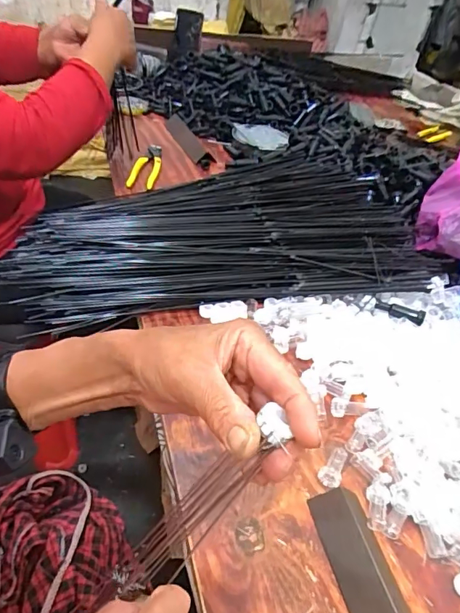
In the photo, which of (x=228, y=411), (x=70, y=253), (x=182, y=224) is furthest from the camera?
(x=182, y=224)

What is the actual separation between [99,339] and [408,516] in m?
0.357

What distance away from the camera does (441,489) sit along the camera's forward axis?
1.549 ft

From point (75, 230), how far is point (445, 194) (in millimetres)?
597

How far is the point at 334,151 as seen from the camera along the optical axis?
1.004 meters

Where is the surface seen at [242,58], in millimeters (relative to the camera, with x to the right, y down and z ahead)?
(25, -608, 1181)

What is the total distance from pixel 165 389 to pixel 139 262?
39.4 centimetres

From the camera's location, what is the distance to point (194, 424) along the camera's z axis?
497 millimetres

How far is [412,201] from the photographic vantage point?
2.768 ft

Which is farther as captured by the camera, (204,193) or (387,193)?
(387,193)

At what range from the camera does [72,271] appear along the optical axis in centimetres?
60.4

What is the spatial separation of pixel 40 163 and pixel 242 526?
0.557 metres

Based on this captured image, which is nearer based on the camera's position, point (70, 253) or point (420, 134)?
point (70, 253)

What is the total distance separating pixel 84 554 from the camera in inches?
19.11

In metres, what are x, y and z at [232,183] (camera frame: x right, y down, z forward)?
(0.001, -0.211, 0.820)

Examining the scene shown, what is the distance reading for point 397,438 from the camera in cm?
51.0

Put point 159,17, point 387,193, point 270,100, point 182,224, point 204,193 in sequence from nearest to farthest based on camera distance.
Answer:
point 182,224 < point 204,193 < point 387,193 < point 270,100 < point 159,17

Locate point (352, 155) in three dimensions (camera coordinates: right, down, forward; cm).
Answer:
(24.9, -30.6, 98.6)

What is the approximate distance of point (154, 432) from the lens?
1236 millimetres

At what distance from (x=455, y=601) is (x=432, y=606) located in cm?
2.3

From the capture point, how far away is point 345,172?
35.21 inches

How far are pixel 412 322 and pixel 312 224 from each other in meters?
0.209

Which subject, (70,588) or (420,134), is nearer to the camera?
(70,588)
